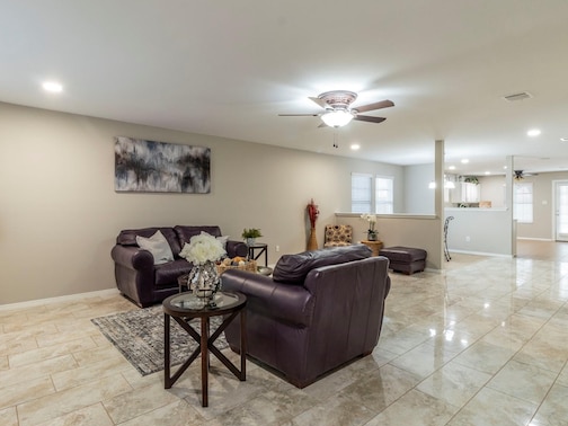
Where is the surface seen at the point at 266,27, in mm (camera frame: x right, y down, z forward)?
(-125, -1315, 2458)

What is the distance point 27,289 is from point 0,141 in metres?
1.84

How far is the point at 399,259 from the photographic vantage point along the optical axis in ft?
21.2

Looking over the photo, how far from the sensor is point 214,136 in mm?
6179

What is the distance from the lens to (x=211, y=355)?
2.97 meters

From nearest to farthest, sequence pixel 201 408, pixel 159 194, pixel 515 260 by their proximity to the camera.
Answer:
pixel 201 408, pixel 159 194, pixel 515 260

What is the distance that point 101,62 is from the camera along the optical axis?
9.89ft

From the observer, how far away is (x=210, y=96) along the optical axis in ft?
13.0

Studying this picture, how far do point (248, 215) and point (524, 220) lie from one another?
36.5 ft

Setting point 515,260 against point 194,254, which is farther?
point 515,260

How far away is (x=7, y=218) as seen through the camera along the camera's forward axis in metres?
4.17

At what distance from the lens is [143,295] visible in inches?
167

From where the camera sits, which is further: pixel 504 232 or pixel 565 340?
pixel 504 232

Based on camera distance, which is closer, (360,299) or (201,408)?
(201,408)

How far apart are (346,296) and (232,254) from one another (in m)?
3.03

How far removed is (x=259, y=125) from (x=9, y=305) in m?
4.08

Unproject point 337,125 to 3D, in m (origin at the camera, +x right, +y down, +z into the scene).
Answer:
(0.58, -0.96, 3.80)

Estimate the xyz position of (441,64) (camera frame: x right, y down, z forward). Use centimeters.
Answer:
(139, -132, 310)

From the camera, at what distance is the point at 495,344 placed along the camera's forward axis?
3240 mm

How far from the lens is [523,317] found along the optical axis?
4.01 metres

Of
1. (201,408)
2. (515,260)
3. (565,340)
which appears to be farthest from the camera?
(515,260)

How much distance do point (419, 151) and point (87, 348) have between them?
753 centimetres

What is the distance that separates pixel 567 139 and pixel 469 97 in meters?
3.89
